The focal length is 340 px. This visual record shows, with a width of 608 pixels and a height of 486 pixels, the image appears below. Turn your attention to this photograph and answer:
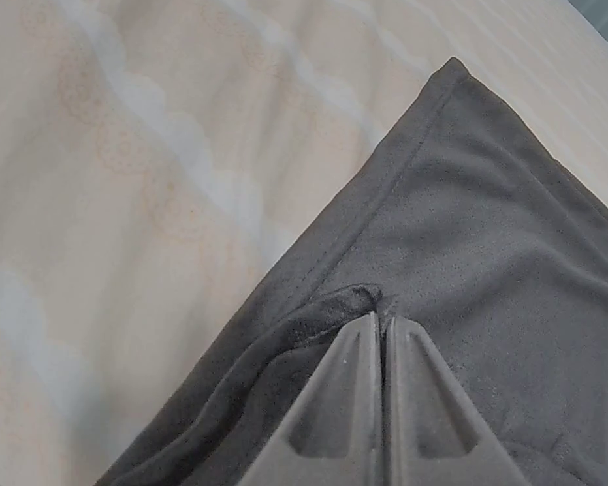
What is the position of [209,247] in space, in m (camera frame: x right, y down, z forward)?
(-0.031, 0.002, 0.114)

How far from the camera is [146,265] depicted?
10.5 centimetres

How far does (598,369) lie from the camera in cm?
14.7

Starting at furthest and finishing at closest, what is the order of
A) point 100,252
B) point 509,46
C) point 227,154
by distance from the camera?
point 509,46
point 227,154
point 100,252

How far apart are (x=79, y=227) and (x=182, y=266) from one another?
0.04m

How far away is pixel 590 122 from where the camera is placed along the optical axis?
0.28 meters

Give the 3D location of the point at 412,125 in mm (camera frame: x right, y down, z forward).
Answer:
(54, -58, 157)

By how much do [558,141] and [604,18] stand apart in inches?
53.39

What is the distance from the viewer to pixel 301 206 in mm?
130

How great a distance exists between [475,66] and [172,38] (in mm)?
221

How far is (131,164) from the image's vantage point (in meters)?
0.11

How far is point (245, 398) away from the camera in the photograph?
10.0cm

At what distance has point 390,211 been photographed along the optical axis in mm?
139

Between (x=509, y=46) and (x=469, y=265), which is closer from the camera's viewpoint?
(x=469, y=265)

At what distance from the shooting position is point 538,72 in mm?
269

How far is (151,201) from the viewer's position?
0.11 metres

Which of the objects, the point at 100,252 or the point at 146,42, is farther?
the point at 146,42

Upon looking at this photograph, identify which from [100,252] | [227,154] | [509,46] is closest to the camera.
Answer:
[100,252]

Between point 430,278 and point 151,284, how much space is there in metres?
0.10

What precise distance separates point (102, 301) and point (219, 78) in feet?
0.32

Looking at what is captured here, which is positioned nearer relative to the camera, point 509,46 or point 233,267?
point 233,267

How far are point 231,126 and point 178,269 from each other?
2.30 inches

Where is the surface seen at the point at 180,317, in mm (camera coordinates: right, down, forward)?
(-37, 23, 104)
